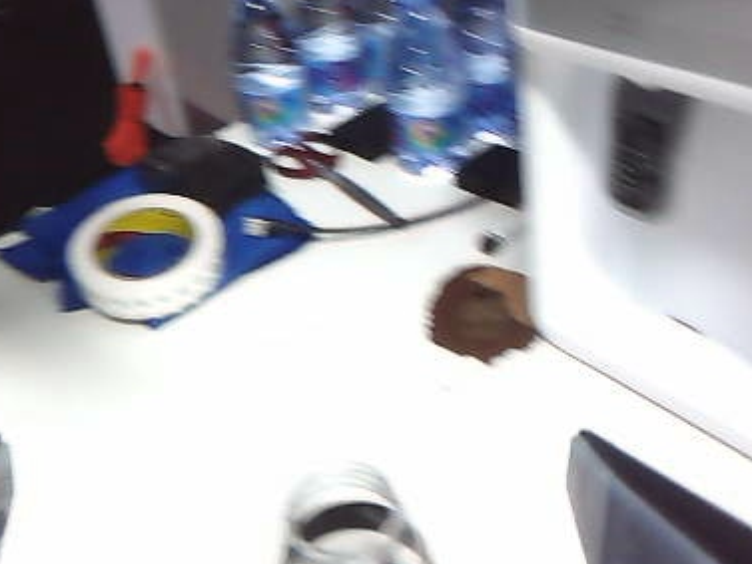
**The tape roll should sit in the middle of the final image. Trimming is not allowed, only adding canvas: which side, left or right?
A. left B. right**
A

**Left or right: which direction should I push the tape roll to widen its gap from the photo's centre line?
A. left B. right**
A

